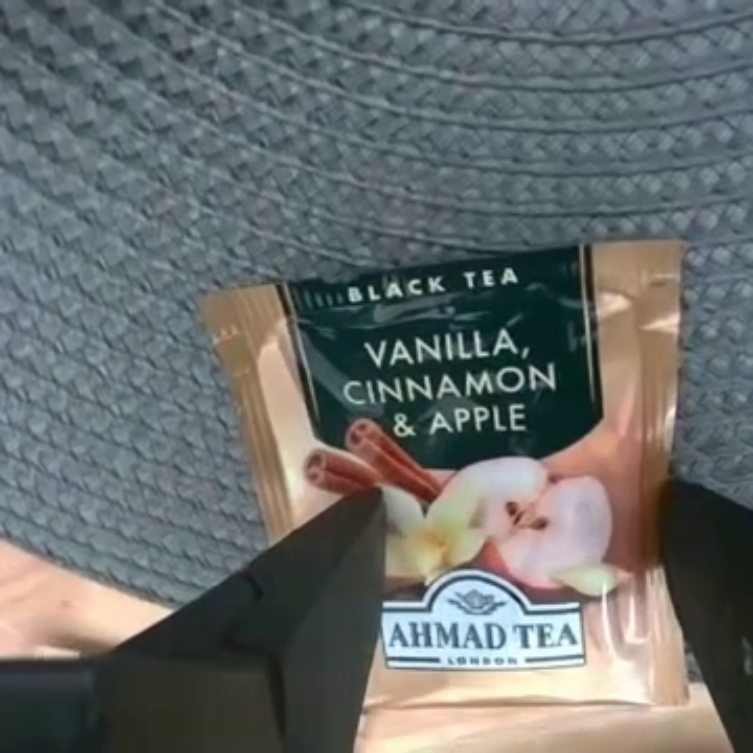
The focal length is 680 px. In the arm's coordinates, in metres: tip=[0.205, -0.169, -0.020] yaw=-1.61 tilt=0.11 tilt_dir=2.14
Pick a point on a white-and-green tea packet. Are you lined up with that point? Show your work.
White-and-green tea packet: at (471, 421)
Where the gripper would land: (518, 501)
Offset right in the picture ≈ -0.008 m
Offset up in the picture ≈ 0.018 m
Picture right, in the arm's axes = (cos(yaw), sin(yaw)) = (cos(-1.61), sin(-1.61)) = (-0.039, -0.999)
Picture up, in the arm's axes = (-sin(yaw), cos(yaw)) = (0.999, -0.039)
Move = offset right × picture right + offset up × picture up = -0.008 × (-0.039, -0.999) + 0.018 × (0.999, -0.039) = (0.018, 0.007) m
Target = tip + move = (0.205, -0.169) + (0.018, 0.007) = (0.223, -0.162) m
Distance to move = √(0.018² + 0.007²) = 0.019 m
Lined up (within 0.02 m)? 0.019 < 0.02, so yes
